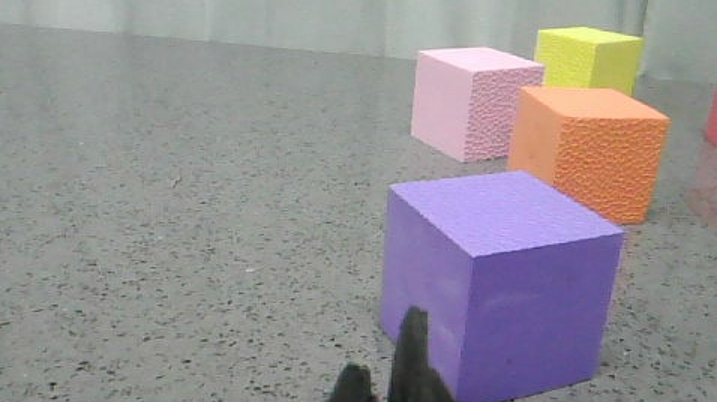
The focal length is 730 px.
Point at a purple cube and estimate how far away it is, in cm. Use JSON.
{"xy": [501, 282], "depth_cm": 22.6}
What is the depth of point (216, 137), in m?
0.48
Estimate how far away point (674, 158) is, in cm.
51.4
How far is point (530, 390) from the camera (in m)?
0.25
